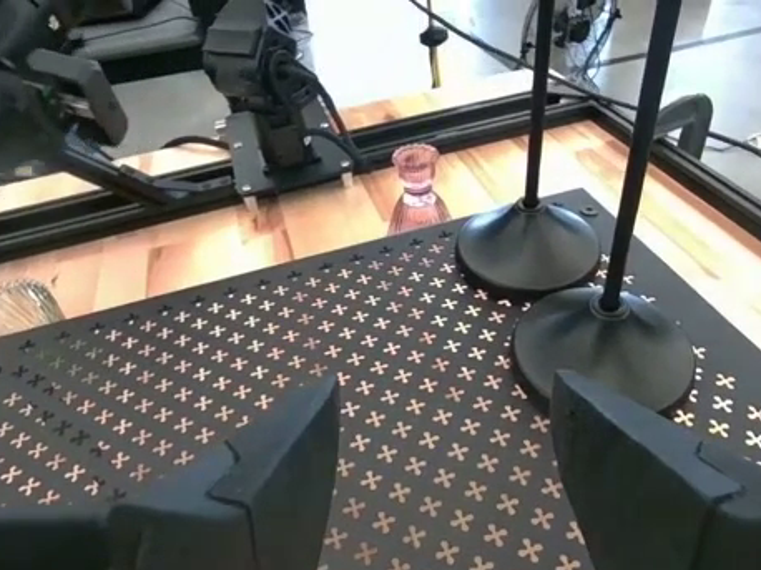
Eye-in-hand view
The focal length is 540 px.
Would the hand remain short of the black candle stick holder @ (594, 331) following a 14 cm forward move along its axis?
no
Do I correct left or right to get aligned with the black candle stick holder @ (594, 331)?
The black candle stick holder @ (594, 331)? right.
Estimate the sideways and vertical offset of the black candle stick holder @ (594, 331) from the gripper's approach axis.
Shift 6.1 cm to the right and 2.3 cm down.
